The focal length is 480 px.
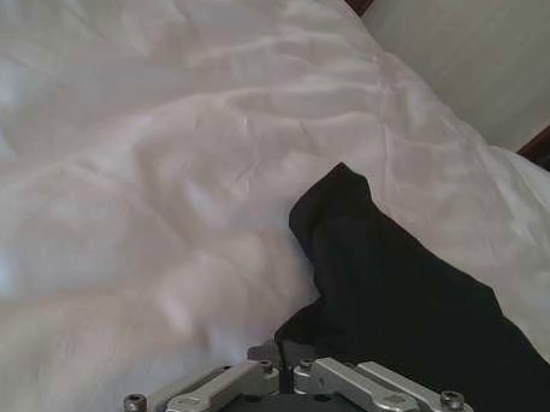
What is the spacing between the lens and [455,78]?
11.195ft

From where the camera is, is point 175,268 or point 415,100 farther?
point 415,100

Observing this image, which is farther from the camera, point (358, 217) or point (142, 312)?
point (358, 217)

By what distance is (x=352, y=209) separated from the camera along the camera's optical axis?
329 mm

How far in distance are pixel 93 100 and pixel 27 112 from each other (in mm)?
50

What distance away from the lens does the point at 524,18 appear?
3197mm

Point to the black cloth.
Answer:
[407, 311]

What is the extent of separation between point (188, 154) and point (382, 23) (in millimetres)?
3325

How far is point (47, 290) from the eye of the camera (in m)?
0.167

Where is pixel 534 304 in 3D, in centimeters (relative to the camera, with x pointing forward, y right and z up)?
(59.0, 32.0, -12.2)

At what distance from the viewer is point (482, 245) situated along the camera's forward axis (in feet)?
1.954

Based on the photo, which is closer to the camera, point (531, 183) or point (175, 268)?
point (175, 268)

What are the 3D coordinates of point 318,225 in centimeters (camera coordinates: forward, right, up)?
(30.7, 2.8, -1.3)

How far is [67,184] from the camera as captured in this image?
0.698 ft

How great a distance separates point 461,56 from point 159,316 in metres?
3.567

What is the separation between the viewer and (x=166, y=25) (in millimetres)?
424

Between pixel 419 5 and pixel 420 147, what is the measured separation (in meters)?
2.849

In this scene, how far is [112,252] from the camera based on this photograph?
20.0 cm
